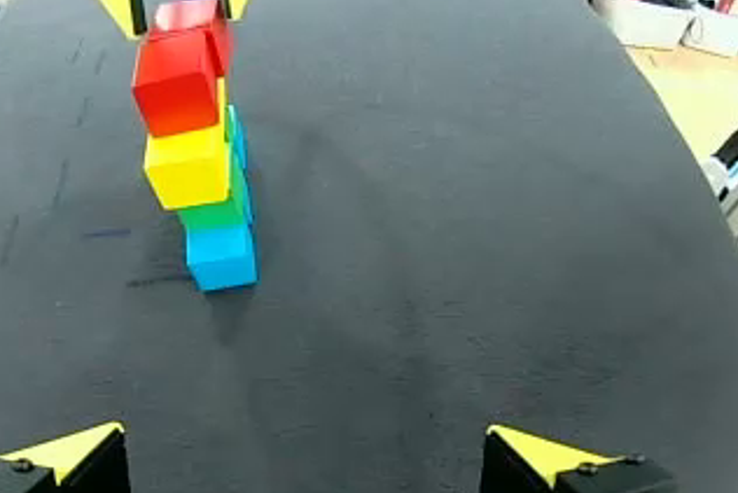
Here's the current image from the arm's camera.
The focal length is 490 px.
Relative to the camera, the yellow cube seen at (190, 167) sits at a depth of 19.7 centimetres.
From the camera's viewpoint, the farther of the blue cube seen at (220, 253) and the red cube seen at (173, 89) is the blue cube.
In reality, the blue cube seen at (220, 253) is 3.4 centimetres wide.
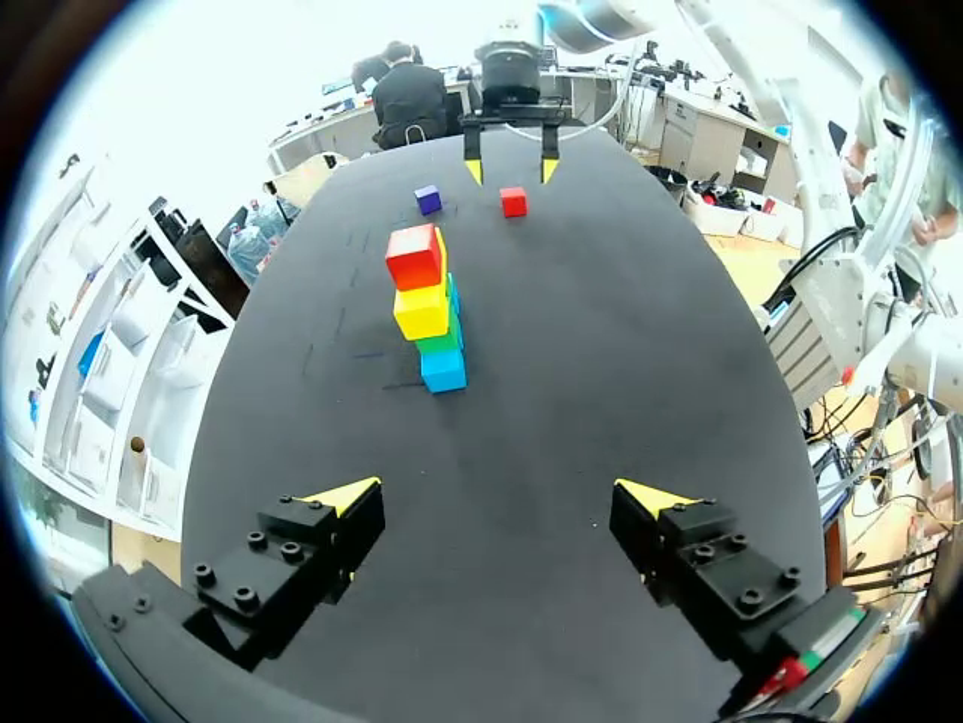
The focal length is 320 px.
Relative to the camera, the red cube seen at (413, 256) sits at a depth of 18.1 centimetres.
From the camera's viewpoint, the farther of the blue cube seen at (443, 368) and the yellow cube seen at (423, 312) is the blue cube.
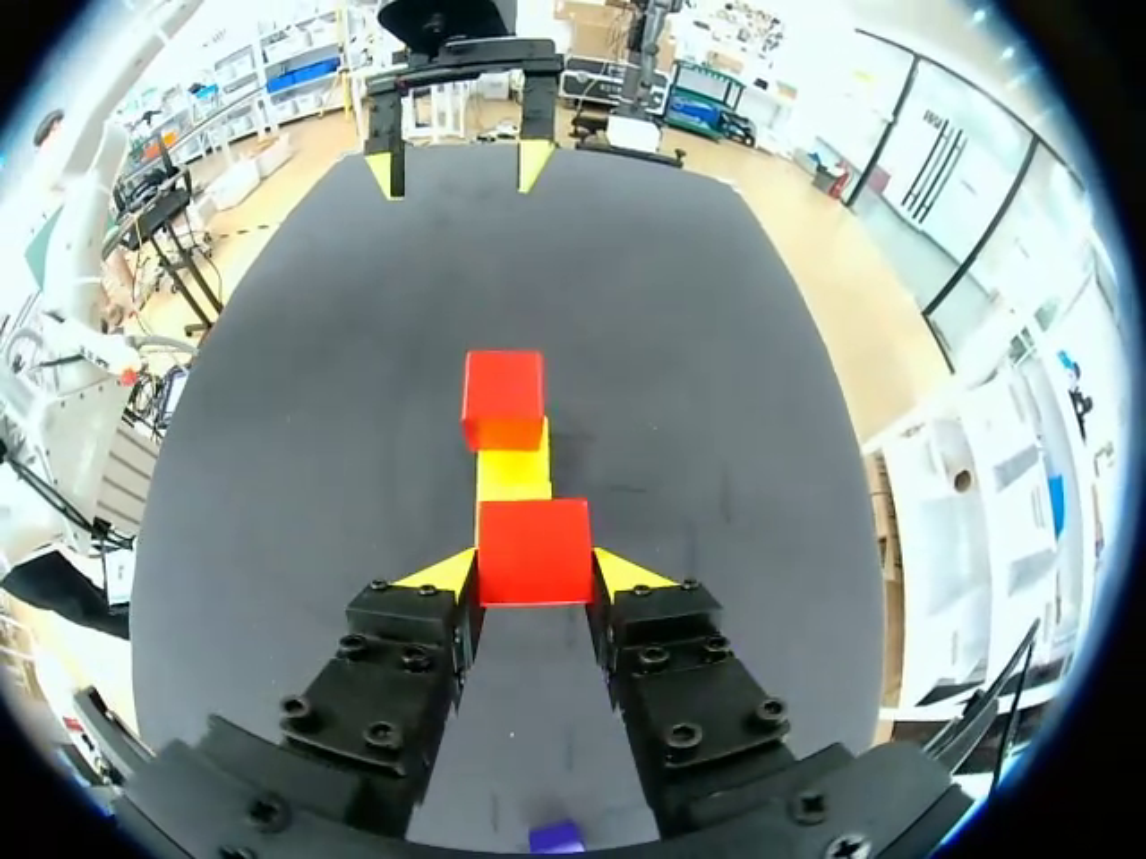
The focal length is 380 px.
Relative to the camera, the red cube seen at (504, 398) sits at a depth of 13.7 centimetres.
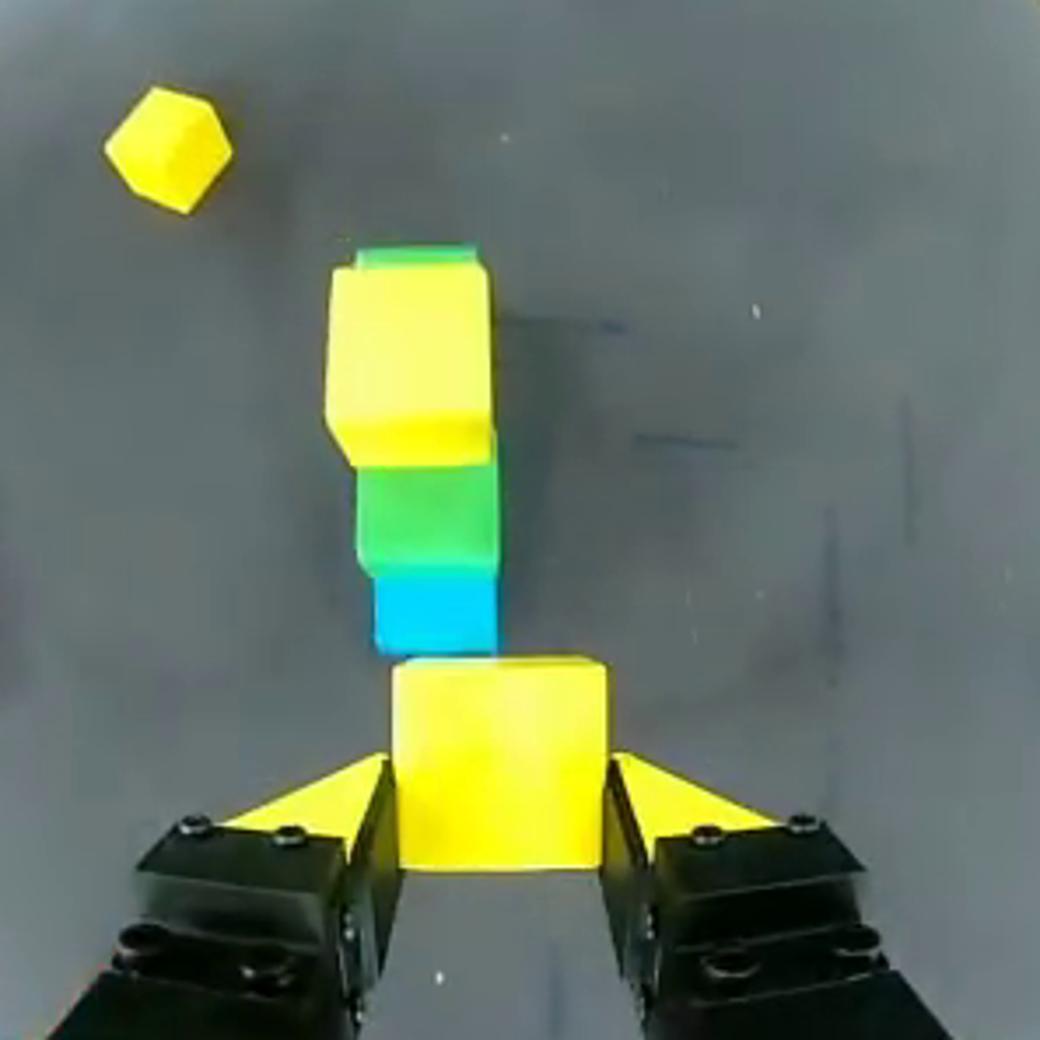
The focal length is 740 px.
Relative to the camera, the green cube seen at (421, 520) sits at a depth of 15.6 centimetres.
